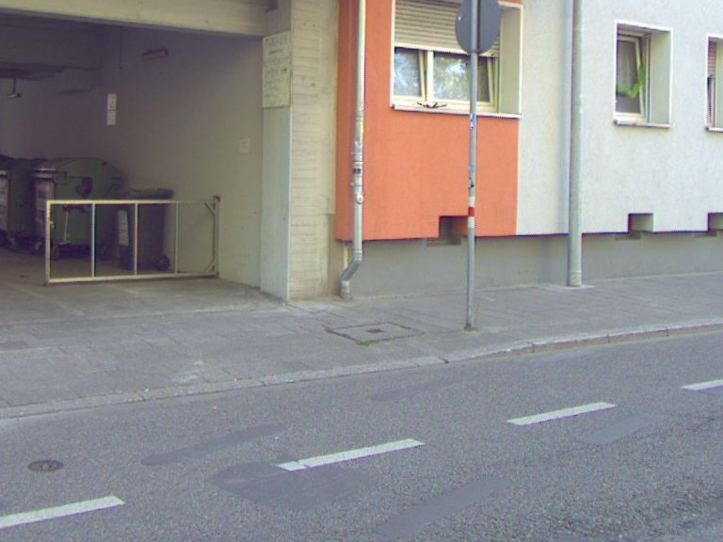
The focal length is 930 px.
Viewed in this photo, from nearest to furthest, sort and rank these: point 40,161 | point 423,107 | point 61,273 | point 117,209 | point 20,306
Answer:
point 20,306 → point 61,273 → point 423,107 → point 117,209 → point 40,161

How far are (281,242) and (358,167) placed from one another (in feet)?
3.96

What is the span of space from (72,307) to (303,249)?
2.75m

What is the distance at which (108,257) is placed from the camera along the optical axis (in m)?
12.6

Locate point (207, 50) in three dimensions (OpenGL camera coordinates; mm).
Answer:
(-1921, 2663, -11366)

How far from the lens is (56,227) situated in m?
12.7

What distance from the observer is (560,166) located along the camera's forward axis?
12685 millimetres

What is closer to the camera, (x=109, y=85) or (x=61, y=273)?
(x=61, y=273)

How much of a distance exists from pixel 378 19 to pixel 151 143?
3917 mm

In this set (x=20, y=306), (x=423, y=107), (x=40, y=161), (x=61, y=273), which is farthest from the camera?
(x=40, y=161)

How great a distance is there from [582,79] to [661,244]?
119 inches

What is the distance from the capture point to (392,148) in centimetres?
1078

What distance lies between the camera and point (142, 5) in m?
9.27

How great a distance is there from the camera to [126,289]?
9.61 metres

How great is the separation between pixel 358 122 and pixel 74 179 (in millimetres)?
4572

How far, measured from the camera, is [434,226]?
38.9ft

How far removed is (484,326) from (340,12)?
11.8 feet

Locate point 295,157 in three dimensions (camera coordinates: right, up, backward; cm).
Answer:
(-73, 117, -1006)

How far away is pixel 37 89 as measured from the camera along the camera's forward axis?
15705 mm

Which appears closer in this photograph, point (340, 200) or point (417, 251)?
point (340, 200)

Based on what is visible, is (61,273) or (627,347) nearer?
(627,347)

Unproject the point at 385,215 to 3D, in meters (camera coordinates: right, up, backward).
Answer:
(0.24, 0.61, -10.78)

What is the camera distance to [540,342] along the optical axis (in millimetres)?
9102
